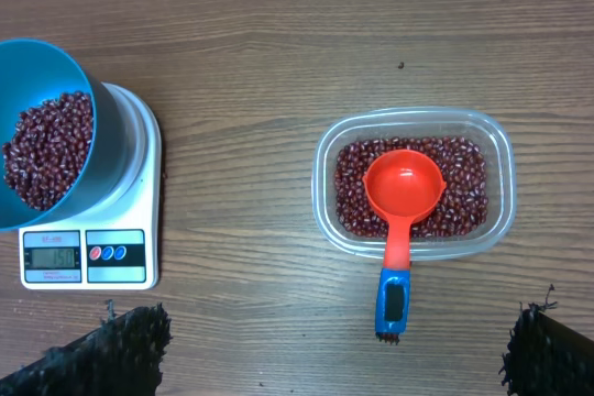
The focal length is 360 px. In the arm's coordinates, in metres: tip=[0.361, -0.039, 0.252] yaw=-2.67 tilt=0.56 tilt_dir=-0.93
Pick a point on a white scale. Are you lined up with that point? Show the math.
White scale: at (89, 252)
Where the gripper would land: (371, 263)
Offset right in the image ≈ -0.294 m
Offset up in the image ≈ 0.009 m
Image right, in the arm's axes = (cos(yaw), sin(yaw)) = (cos(-2.67), sin(-2.67)) = (-0.891, -0.454)
Image up, in the arm's axes = (-sin(yaw), cos(yaw)) = (0.454, -0.891)
Move = offset right * image right + offset up * image up = -0.294 * (-0.891, -0.454) + 0.009 * (0.454, -0.891) = (0.266, 0.125) m
Target = tip + move = (0.361, -0.039) + (0.266, 0.125) = (0.627, 0.086) m
Length of the move = sqrt(0.266^2 + 0.125^2) = 0.294 m
Lined up (within 0.02 m)? 0.294 >= 0.02, so no
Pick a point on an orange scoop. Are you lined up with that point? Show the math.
Orange scoop: at (403, 179)
Where the gripper would land: (371, 263)
Offset right in the image ≈ 0.030 m
Offset up in the image ≈ 0.076 m
Image right, in the arm's axes = (cos(yaw), sin(yaw)) = (cos(-2.67), sin(-2.67)) = (-0.891, -0.454)
Image up, in the arm's axes = (-sin(yaw), cos(yaw)) = (0.454, -0.891)
Move = offset right * image right + offset up * image up = 0.030 * (-0.891, -0.454) + 0.076 * (0.454, -0.891) = (0.008, -0.081) m
Target = tip + move = (0.361, -0.039) + (0.008, -0.081) = (0.369, -0.120) m
Length of the move = sqrt(0.008^2 + (-0.081)^2) = 0.081 m
Lined up (within 0.02 m)? 0.081 >= 0.02, so no
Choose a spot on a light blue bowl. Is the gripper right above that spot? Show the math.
Light blue bowl: at (39, 73)
Where the gripper would land: (371, 263)
Offset right in the image ≈ -0.319 m
Offset up in the image ≈ 0.184 m
Image right, in the arm's axes = (cos(yaw), sin(yaw)) = (cos(-2.67), sin(-2.67)) = (-0.891, -0.454)
Image up, in the arm's axes = (-sin(yaw), cos(yaw)) = (0.454, -0.891)
Move = offset right * image right + offset up * image up = -0.319 * (-0.891, -0.454) + 0.184 * (0.454, -0.891) = (0.368, -0.019) m
Target = tip + move = (0.361, -0.039) + (0.368, -0.019) = (0.729, -0.058) m
Length of the move = sqrt(0.368^2 + (-0.019)^2) = 0.368 m
Lined up (within 0.02 m)? 0.368 >= 0.02, so no
